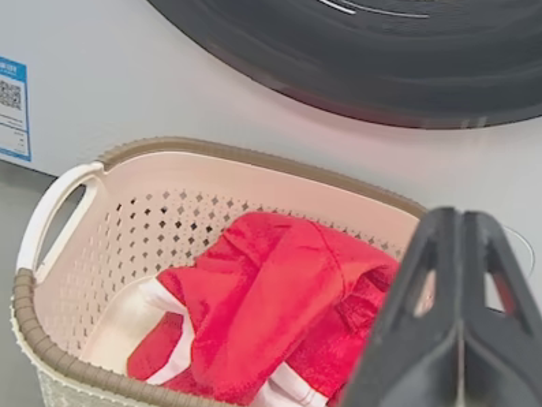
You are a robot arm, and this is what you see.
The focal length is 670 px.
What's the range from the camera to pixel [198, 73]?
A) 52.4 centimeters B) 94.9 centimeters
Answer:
A
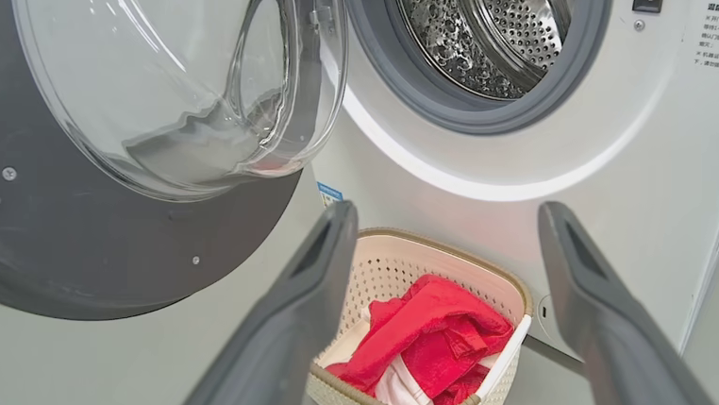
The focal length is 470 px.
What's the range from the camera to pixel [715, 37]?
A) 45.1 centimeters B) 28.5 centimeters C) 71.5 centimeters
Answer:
B
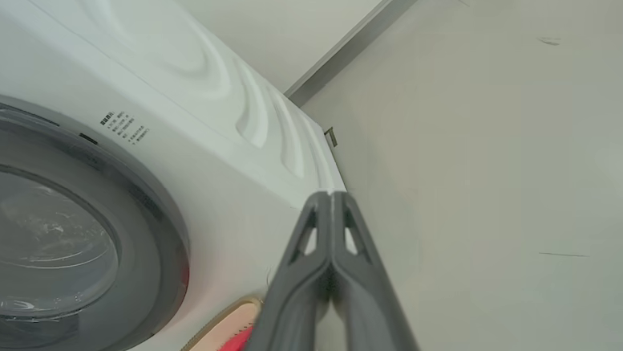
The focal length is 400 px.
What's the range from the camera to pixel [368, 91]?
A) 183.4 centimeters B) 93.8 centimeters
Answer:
B
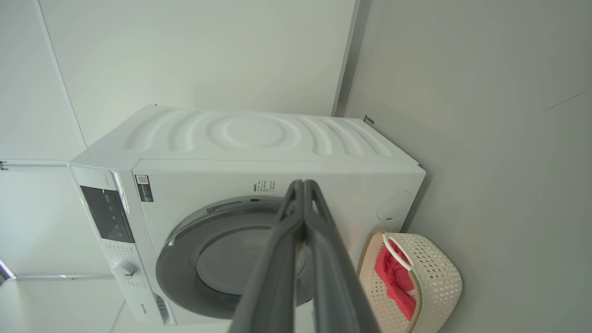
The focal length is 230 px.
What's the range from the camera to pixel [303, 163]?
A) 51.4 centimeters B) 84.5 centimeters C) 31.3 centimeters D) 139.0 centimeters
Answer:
A
